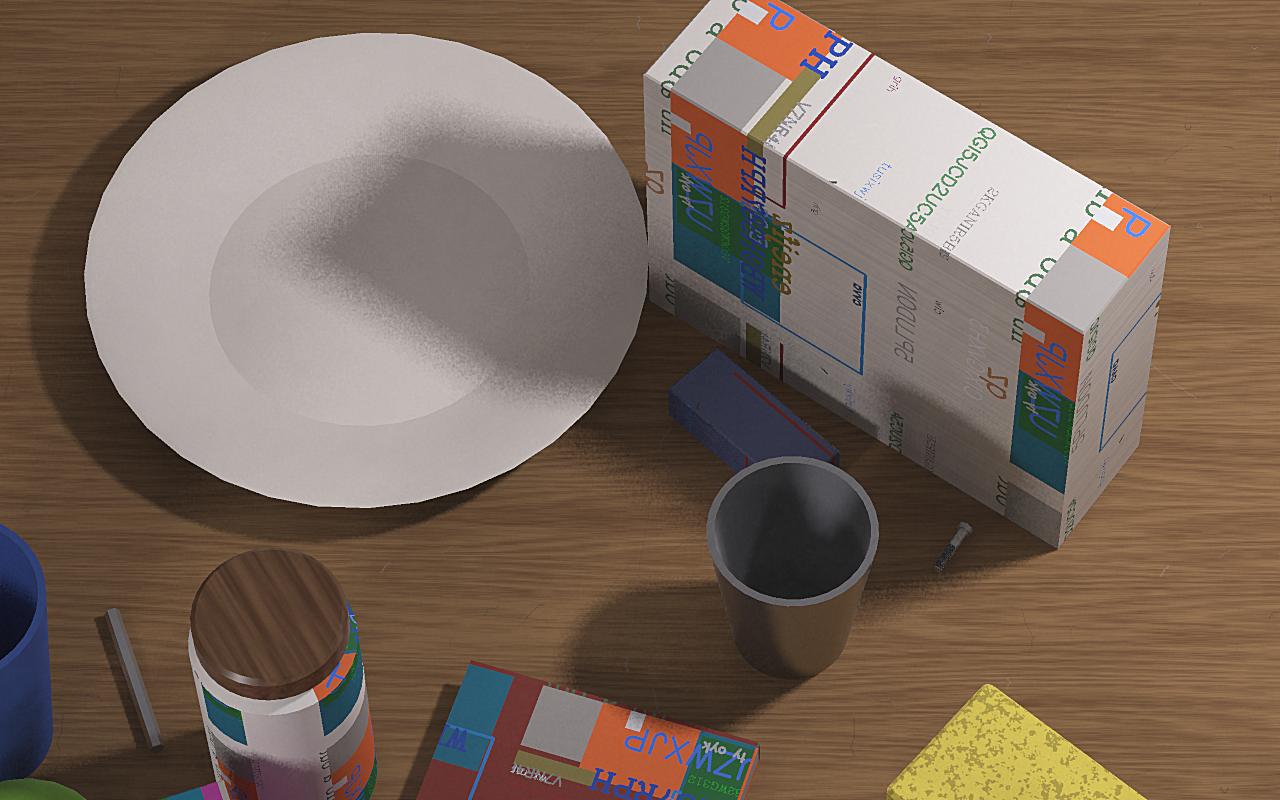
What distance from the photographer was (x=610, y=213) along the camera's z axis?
1943mm

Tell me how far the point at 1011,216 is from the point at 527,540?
255 mm

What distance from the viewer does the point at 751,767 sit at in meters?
1.816

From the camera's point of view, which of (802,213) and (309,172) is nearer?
(802,213)

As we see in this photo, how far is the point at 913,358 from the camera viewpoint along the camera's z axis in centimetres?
183.5

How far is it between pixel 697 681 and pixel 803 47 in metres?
0.256

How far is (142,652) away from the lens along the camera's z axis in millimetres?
1861

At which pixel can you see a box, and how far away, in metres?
(900, 260), 1.783 metres

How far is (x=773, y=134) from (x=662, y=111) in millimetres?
52

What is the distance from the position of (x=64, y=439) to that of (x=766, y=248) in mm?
304

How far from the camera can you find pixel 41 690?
1.788 metres

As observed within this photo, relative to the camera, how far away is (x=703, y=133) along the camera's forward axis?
5.927 feet

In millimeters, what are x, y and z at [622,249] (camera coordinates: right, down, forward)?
(-7, -62, 1933)

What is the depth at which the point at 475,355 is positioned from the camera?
1.926m

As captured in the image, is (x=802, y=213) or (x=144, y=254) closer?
(x=802, y=213)

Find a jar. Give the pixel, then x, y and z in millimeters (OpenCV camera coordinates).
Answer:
(282, 680), at (-131, 102, 1702)

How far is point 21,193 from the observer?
1976 mm

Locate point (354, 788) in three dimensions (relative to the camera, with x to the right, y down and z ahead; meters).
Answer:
(-0.110, 0.150, 1.796)
